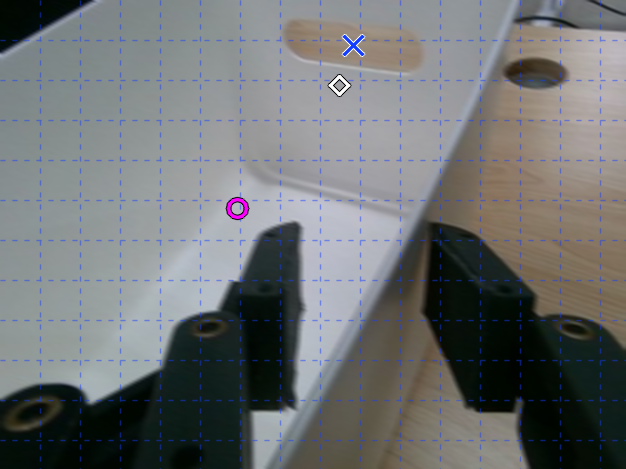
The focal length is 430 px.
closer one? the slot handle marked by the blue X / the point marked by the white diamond Pretty sure it's the point marked by the white diamond.
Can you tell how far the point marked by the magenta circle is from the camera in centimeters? The depth is 30 centimeters.
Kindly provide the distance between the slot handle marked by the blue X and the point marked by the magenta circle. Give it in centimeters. Around 24 centimeters, point to point.
